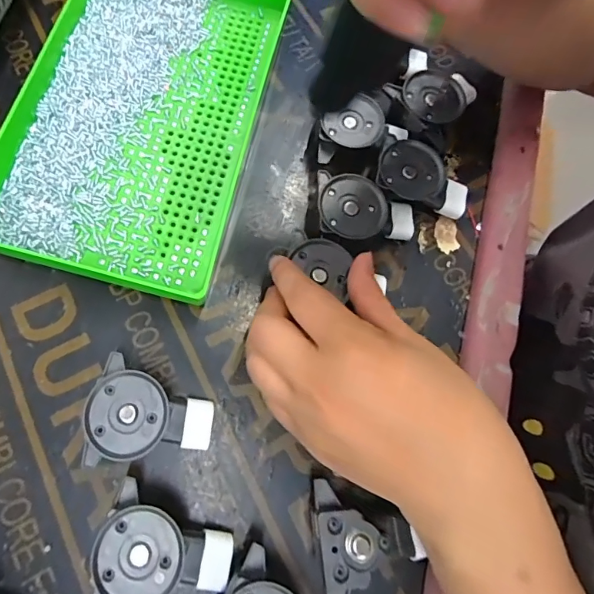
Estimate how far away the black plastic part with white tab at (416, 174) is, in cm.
29.4
